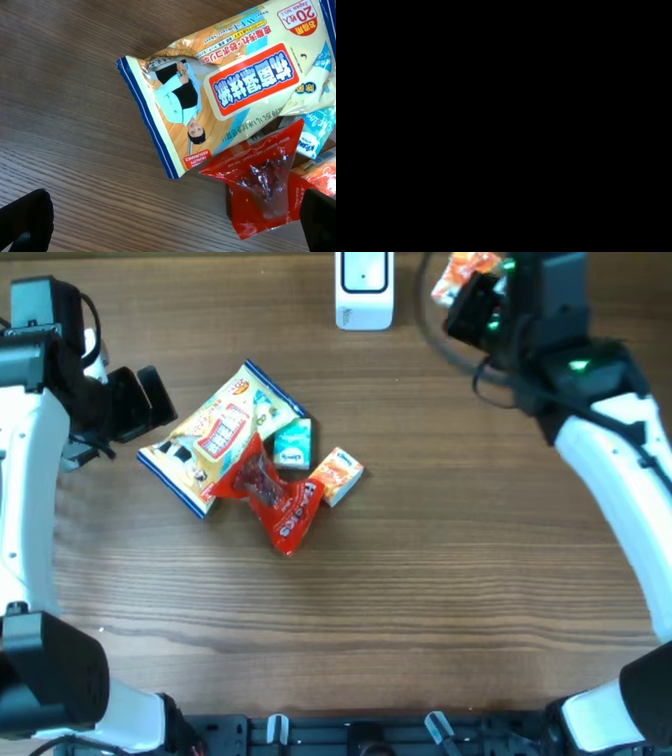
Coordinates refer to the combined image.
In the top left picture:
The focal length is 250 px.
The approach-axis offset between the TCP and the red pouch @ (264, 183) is 0.12 metres.
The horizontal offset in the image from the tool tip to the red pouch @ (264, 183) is 0.09 metres right.
